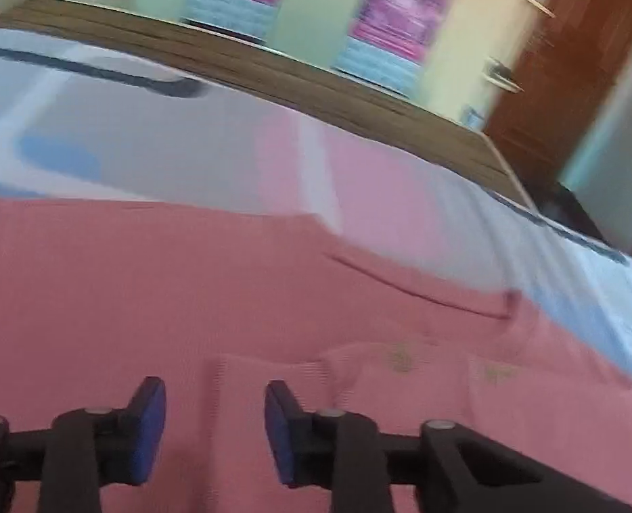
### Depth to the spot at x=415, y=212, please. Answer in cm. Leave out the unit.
41.7

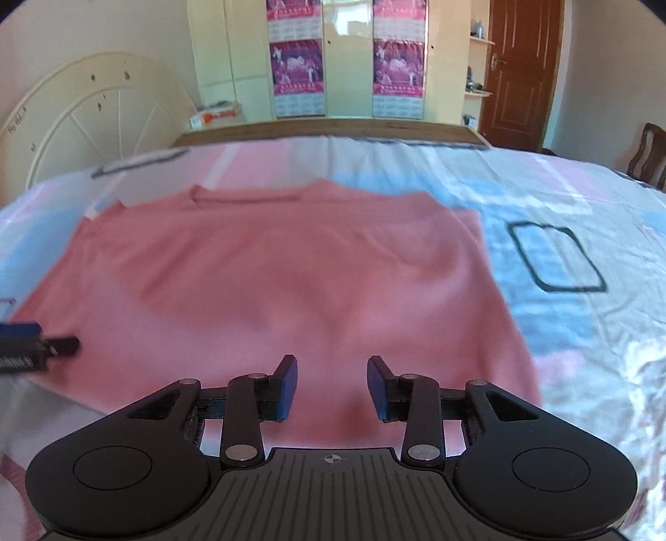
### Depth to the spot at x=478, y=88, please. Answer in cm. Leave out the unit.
212.4

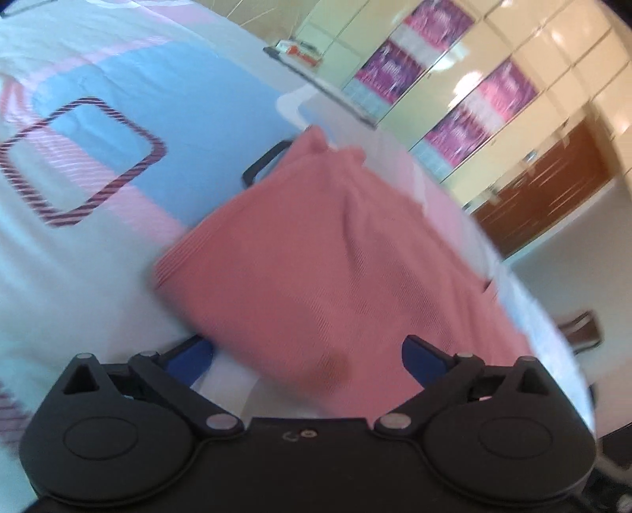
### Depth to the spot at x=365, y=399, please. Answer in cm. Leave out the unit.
16.3

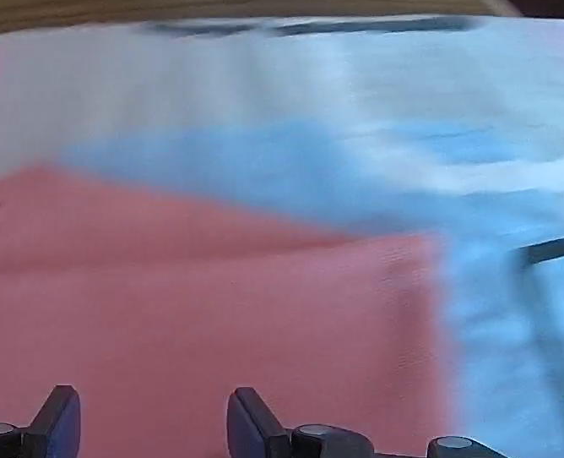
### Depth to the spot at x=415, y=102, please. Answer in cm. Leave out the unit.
36.0

